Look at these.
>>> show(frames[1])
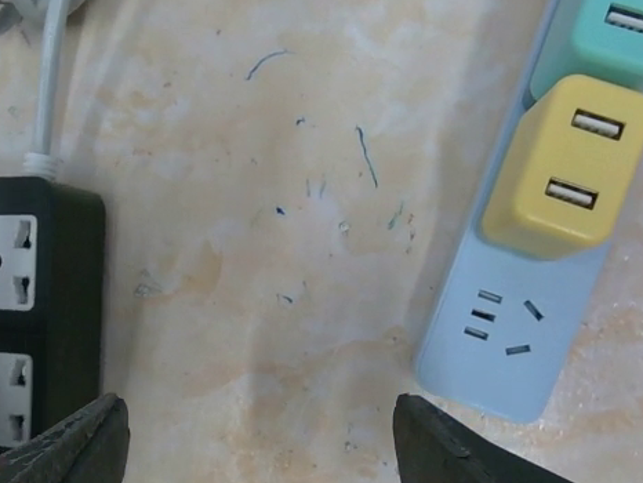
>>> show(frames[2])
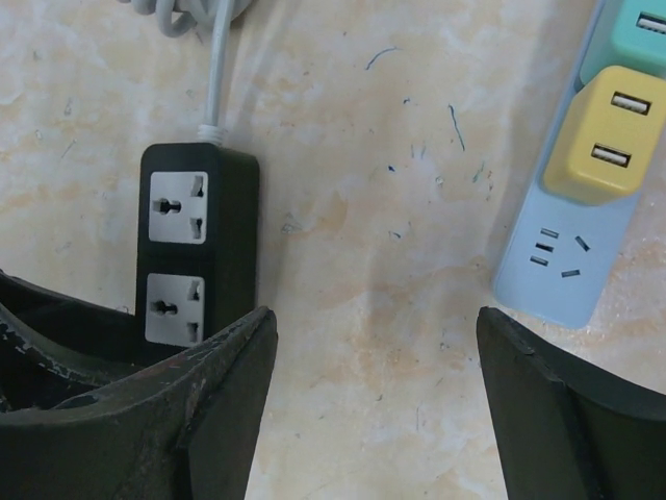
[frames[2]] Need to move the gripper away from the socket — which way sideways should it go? left
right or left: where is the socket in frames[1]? right
